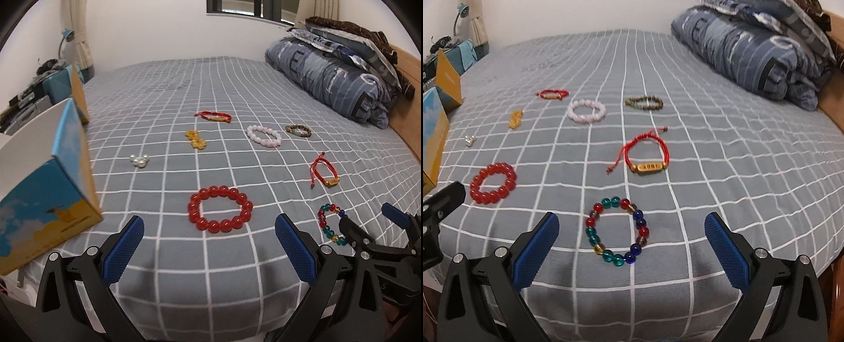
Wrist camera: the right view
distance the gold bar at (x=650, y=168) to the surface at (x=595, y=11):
1.217 m
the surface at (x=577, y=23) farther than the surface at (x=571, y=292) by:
0.738 m
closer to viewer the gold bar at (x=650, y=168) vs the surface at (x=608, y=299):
the surface at (x=608, y=299)
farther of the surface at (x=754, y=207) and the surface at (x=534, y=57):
the surface at (x=534, y=57)
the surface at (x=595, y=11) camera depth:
0.808 m
